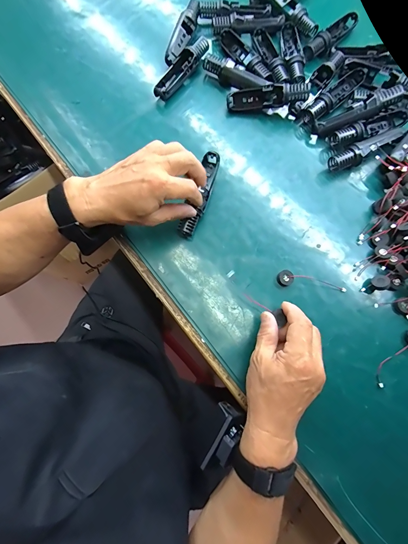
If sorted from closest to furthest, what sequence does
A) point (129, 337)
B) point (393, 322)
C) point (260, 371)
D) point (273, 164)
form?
point (260, 371)
point (393, 322)
point (273, 164)
point (129, 337)

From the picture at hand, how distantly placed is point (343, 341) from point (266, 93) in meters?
0.390

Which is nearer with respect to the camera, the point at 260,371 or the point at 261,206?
the point at 260,371

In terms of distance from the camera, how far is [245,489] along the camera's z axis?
0.914 ft

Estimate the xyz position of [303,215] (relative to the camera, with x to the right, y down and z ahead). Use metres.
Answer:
(0.147, -0.083, 0.404)

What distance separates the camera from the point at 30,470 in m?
0.201

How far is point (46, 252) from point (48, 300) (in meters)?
0.860

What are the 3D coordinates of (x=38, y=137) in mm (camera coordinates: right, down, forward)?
(-261, -211, 432)

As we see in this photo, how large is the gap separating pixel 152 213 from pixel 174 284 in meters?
0.102

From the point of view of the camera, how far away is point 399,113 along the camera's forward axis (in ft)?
1.385

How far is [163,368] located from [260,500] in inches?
10.84

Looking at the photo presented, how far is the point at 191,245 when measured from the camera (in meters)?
0.392

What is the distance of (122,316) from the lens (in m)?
0.589

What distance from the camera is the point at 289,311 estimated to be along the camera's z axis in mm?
317

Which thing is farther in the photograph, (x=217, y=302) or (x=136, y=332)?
(x=136, y=332)

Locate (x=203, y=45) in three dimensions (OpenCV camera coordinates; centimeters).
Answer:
(-0.1, -37.4, 45.3)

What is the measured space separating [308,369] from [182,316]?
169mm

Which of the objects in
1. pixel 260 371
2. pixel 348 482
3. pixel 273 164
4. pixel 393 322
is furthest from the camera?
pixel 273 164

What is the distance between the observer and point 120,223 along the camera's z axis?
0.327 meters

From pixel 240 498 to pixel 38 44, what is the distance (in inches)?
30.30

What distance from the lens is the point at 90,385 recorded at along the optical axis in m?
0.336

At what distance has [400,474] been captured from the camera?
1.082ft
